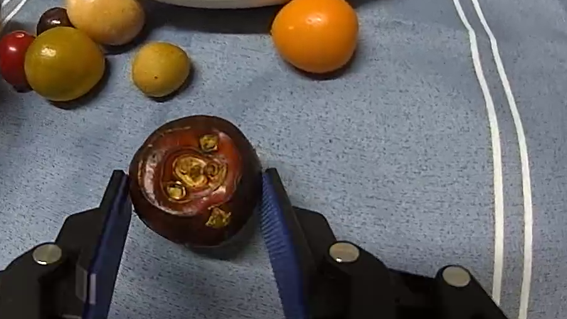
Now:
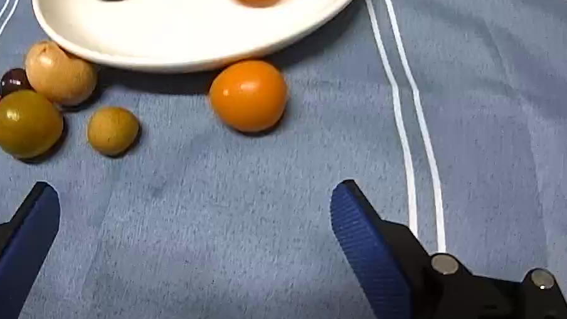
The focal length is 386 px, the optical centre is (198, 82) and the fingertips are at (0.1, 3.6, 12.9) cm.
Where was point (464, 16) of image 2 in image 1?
out of view
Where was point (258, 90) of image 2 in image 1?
[326, 24]
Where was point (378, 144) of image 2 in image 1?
[458, 91]
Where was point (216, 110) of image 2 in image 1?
[278, 49]
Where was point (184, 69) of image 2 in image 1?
[244, 2]
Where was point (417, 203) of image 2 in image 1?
[502, 159]
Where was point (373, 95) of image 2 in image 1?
[449, 40]
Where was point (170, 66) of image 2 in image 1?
out of view
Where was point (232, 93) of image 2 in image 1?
[298, 28]
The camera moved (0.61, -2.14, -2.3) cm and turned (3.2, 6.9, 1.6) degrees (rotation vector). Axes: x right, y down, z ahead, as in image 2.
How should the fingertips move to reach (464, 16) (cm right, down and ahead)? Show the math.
Match in image 1: out of view, so can't triangulate
Estimated depth: about 21.0 cm
Right of the camera: about 17.7 cm
Down from the camera: about -4.4 cm
Offset = (right, down, depth) - fingertips = (17.7, -4.4, 21.0) - (0.1, 3.6, 12.9) = (17.6, -8.0, 8.1) cm
Would the fingertips close on that exact spot? no
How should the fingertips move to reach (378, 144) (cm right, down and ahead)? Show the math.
Match in image 1: (458, 91)
Lens distortion: too large to triangulate
Estimated depth: about 17.4 cm
Right of the camera: about 8.9 cm
Down from the camera: about 3.1 cm
Offset = (right, down, depth) - fingertips = (8.9, 3.1, 17.4) - (0.1, 3.6, 12.9) = (8.8, -0.5, 4.5) cm
Would the fingertips close on that exact spot? no
